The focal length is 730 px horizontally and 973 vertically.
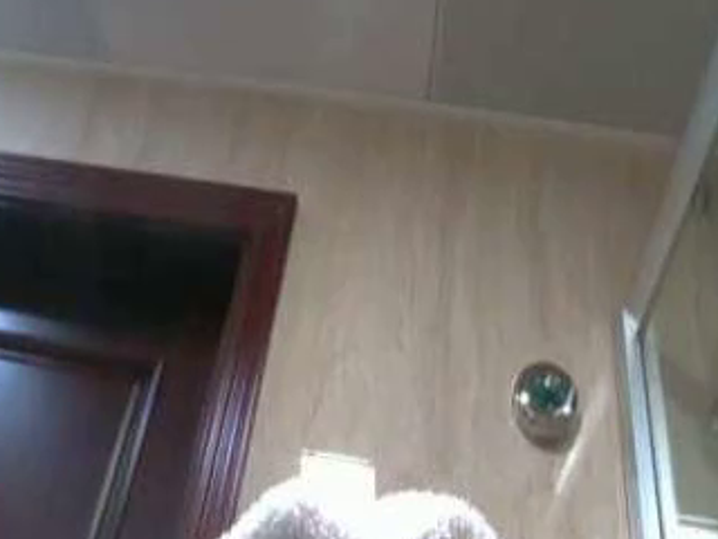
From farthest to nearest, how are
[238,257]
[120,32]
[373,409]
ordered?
[120,32] → [238,257] → [373,409]

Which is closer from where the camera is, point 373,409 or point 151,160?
point 373,409

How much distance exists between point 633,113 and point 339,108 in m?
0.517

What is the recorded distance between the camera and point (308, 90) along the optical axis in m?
1.378

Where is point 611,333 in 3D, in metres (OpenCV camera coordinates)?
(0.376, 0.073, 1.102)

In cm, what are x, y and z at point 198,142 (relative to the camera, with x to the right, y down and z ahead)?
(-28.7, -16.8, 131.2)

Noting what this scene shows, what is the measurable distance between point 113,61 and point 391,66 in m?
0.529

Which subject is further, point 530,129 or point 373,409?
point 530,129

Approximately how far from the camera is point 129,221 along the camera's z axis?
1.192m

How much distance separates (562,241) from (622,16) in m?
0.287

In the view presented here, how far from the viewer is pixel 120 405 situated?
113.4 centimetres

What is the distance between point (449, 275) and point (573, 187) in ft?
0.890

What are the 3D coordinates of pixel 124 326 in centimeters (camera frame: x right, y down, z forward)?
(-39.5, 7.3, 121.5)

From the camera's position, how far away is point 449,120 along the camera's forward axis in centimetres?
135.5

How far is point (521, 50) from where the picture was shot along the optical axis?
1276 mm

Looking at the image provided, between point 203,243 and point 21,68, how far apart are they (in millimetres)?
523

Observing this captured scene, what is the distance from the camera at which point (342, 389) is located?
3.394 feet

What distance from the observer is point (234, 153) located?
1.300 metres

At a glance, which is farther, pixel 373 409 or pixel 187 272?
pixel 187 272

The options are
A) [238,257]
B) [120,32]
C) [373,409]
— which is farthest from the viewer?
[120,32]

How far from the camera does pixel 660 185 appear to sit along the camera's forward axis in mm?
1278

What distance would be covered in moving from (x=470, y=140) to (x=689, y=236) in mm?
461

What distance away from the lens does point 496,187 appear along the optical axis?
1265mm
